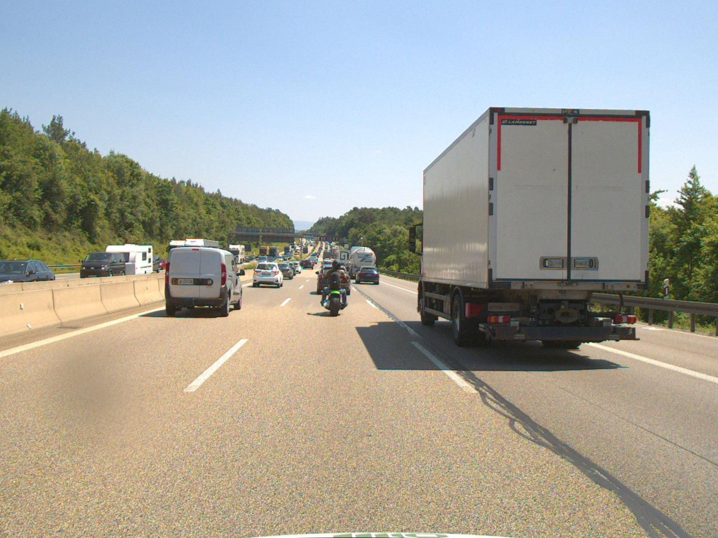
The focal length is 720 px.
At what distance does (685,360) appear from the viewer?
1226 centimetres

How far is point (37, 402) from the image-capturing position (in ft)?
25.4

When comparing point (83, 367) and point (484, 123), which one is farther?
point (484, 123)

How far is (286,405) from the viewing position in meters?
7.80

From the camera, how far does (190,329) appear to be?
647 inches

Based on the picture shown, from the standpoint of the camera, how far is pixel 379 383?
9.43m

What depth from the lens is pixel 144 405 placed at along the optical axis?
7662mm

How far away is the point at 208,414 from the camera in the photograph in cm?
718

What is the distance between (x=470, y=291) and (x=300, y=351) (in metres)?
3.31

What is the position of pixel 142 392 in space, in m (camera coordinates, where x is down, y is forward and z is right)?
(1.39, 8.48, -2.53)

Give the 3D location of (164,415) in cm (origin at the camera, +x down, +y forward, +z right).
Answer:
(140, 724, -195)

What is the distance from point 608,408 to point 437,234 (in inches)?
358

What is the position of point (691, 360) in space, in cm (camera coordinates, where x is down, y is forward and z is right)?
(147, 1223, 559)

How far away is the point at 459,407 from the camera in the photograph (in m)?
7.77

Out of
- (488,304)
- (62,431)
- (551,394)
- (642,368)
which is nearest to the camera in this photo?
(62,431)

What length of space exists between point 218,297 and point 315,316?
9.50 feet

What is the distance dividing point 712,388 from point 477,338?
189 inches

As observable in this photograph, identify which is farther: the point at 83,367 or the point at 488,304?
the point at 488,304

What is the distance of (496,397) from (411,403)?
105 centimetres

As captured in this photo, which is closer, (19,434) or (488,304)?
(19,434)

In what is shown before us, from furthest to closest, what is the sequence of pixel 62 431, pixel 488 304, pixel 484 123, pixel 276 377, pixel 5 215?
pixel 5 215
pixel 488 304
pixel 484 123
pixel 276 377
pixel 62 431

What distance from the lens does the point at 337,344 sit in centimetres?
1398

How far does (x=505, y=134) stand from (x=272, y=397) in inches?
210
